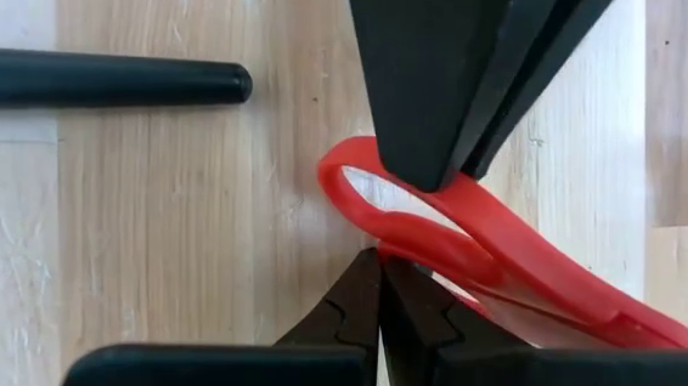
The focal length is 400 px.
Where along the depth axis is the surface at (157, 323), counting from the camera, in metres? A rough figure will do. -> Looks like 0.09 m.
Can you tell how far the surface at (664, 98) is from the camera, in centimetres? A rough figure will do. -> Roughly 12 cm.
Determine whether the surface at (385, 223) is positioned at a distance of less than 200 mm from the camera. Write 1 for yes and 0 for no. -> 1
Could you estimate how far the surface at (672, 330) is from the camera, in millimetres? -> Estimated at 79 mm.
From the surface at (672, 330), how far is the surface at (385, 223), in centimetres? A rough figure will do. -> Looks like 6 cm.
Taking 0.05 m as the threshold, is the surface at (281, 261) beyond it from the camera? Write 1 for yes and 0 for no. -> 1
